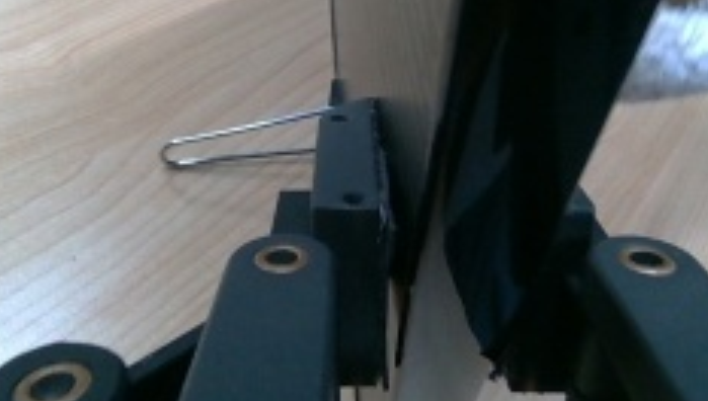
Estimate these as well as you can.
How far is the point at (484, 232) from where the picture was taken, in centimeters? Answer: I'd say 7.1cm.
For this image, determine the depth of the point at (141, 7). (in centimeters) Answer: That's 30.2cm.
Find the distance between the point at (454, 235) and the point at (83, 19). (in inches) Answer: The distance is about 10.4in.
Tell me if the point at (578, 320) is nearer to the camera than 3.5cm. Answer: No
